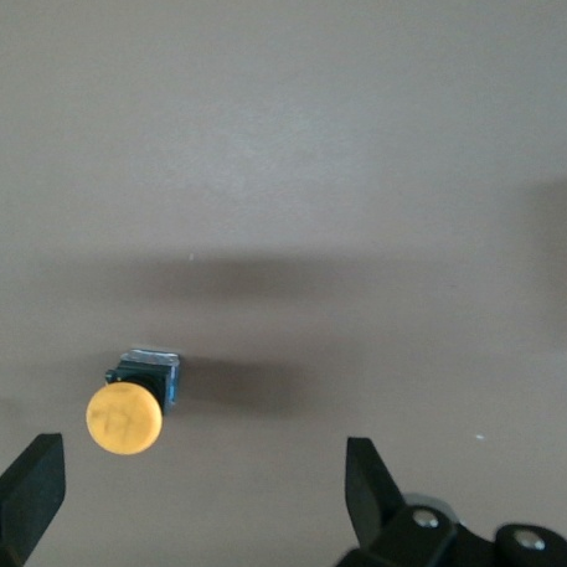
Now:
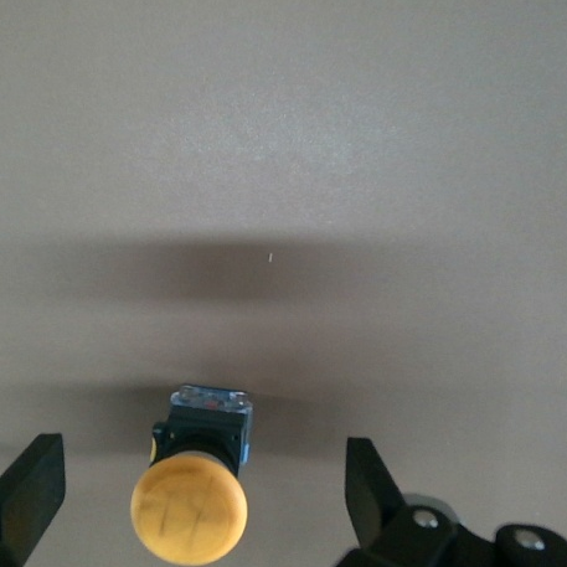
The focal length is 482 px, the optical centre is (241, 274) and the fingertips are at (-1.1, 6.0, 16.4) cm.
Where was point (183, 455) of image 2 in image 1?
[120, 383]
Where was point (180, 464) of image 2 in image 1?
[117, 387]
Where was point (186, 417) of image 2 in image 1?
[130, 367]
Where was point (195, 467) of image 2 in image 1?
[126, 389]
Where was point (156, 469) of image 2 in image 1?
[102, 391]
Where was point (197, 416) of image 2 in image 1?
[138, 367]
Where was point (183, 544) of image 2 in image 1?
[119, 438]
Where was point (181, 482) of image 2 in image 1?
[117, 397]
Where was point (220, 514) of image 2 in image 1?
[142, 418]
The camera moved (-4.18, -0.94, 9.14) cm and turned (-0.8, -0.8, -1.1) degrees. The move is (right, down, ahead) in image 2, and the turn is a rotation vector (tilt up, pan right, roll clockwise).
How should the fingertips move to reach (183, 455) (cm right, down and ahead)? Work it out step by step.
Match in image 1: (120, 383)
Lens distortion: small
Without the rotation = (120, 383) rotated by (0.8, 0.8, 1.1) degrees = (125, 373)
Shift in y = 373 - 455 = -82 px
Pixels from centre = 373 - 274 = 99 px
Depth = (focal length · move down - pixels from centre · move ahead) / shift = (482 · (-0.94) - 99 · 9.14) / (-82) = (-453.08 - 904.86) / (-82) = -1357.94 / (-82) = 16.6 cm
Right of the camera = (x - centre x) · depth / focal length = (183 - 241) · 16.6 / 482 = -2.0 cm
Down from the camera = (y - centre y) · depth / focal length = (455 - 274) · 16.6 / 482 = 6.2 cm
Offset = (right, down, depth) - fingertips = (-2.0, 6.2, 16.6) - (-1.1, 6.0, 16.4) = (-0.9, 0.2, 0.2) cm
Between the fingers? yes
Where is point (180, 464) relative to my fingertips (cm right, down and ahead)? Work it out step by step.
Match in image 1: (117, 387)
Lens distortion: small
Without the rotation = (117, 387) rotated by (0.8, 0.8, 1.1) degrees = (122, 377)
Shift in y = 377 - 464 = -87 px
Pixels from centre = 377 - 274 = 103 px
Depth = (focal length · move down - pixels from centre · move ahead) / shift = (482 · (-0.94) - 103 · 9.14) / (-87) = (-453.08 - 941.42) / (-87) = -1394.5 / (-87) = 16.0 cm
Right of the camera = (x - centre x) · depth / focal length = (180 - 241) · 16.0 / 482 = -2.0 cm
Down from the camera = (y - centre y) · depth / focal length = (464 - 274) · 16.0 / 482 = 6.3 cm
Offset = (right, down, depth) - fingertips = (-2.0, 6.3, 16.0) - (-1.1, 6.0, 16.4) = (-0.9, 0.3, -0.4) cm
Between the fingers? yes
